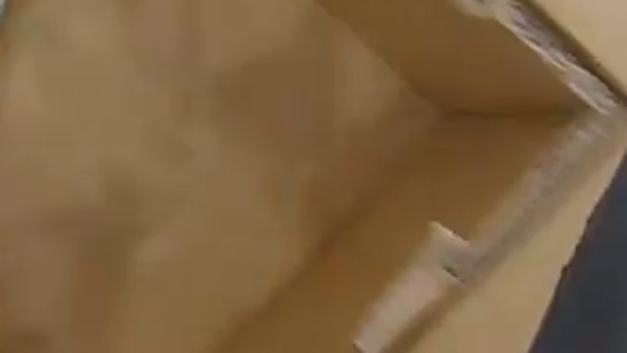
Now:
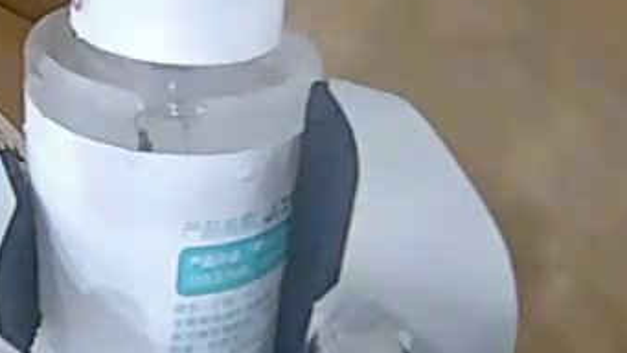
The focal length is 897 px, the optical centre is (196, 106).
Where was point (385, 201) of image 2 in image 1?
moved
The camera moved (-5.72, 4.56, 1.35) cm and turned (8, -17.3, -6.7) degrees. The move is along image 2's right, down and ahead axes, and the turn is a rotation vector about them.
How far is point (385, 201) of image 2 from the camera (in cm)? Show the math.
In image 1: it moved, so can't triangulate
Estimated depth ≈ 9.6 cm
